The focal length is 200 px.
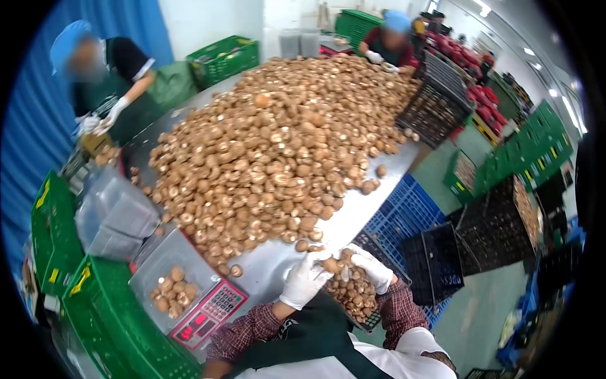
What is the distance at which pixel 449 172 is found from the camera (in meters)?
1.818

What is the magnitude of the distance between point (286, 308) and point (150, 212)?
1.677 ft

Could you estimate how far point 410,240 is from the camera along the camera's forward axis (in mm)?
1207

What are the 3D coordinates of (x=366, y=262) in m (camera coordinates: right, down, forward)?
(0.145, 0.162, 0.353)

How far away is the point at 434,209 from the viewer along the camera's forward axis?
57.25 inches

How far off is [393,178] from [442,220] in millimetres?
1214

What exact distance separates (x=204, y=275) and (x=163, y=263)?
136 millimetres

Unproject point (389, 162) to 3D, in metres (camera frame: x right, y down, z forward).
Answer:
(0.422, -0.085, 0.793)

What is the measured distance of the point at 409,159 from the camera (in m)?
0.822

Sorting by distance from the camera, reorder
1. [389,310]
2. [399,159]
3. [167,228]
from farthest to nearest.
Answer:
[399,159] → [167,228] → [389,310]

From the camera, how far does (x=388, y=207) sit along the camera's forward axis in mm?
1404

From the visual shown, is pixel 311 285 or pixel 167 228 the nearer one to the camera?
pixel 311 285

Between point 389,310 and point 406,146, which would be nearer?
point 389,310

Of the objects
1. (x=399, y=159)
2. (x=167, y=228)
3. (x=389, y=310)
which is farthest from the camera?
(x=399, y=159)

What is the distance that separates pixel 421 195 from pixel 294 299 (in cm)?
162.3

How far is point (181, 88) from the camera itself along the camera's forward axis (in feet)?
4.079

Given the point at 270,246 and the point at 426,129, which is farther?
the point at 426,129

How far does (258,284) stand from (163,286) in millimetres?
296

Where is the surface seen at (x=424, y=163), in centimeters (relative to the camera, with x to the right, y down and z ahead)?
(150.7, -21.1, 188.8)

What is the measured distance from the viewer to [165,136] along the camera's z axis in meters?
0.710

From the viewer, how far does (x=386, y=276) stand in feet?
1.138

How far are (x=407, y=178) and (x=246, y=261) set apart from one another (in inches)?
60.07

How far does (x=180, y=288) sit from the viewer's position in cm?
38.0
